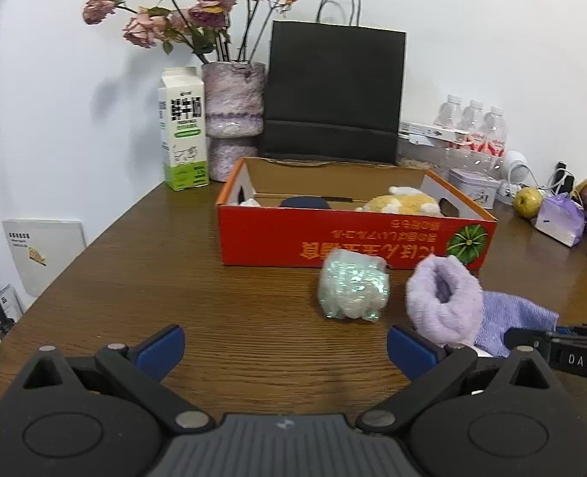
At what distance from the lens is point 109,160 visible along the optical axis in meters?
0.709

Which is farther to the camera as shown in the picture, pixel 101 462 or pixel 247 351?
pixel 247 351

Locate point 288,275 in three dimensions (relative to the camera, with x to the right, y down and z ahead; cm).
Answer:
(-0.5, 3.9, 33.3)

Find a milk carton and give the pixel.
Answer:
(184, 135)

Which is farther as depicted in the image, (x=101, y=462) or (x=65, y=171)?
(x=65, y=171)

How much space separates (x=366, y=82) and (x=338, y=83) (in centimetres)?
5.1

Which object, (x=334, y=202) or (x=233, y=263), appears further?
(x=334, y=202)

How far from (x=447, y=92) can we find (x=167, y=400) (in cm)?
77.1

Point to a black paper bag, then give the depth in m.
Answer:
(333, 101), 0.546 m

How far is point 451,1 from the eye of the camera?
19.99 inches

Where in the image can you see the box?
(352,241)

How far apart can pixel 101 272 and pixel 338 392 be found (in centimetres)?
28.4

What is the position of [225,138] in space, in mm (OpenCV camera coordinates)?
(-127, -191, 571)

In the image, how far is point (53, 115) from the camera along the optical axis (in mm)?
644

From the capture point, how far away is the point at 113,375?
0.233 ft

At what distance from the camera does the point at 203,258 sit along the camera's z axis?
35.5 cm

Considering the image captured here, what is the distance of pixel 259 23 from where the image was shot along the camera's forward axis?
1.852 ft

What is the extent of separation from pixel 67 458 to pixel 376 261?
25.0 cm

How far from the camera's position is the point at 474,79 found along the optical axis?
0.591 metres

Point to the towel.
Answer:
(445, 301)

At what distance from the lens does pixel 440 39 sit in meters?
0.559

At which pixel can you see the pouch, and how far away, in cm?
(513,318), 22.3 cm
